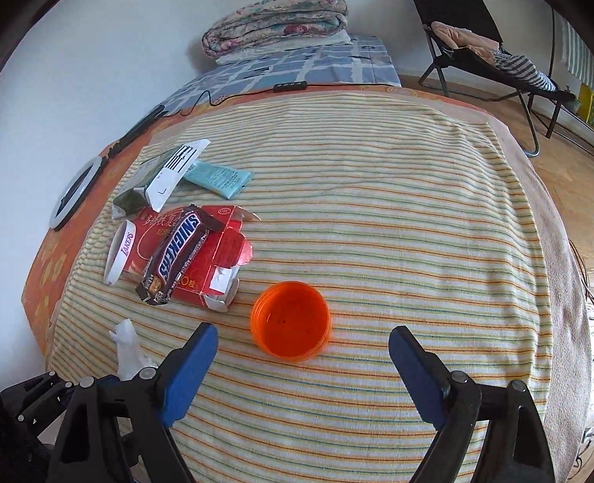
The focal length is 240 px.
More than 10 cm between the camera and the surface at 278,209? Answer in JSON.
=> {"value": true}
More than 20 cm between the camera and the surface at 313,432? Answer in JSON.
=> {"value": false}
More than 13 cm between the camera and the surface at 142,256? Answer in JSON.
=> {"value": true}
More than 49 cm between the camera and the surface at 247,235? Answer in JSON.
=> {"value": false}
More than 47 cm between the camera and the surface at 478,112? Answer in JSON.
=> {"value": false}
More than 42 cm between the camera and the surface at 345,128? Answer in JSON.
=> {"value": false}
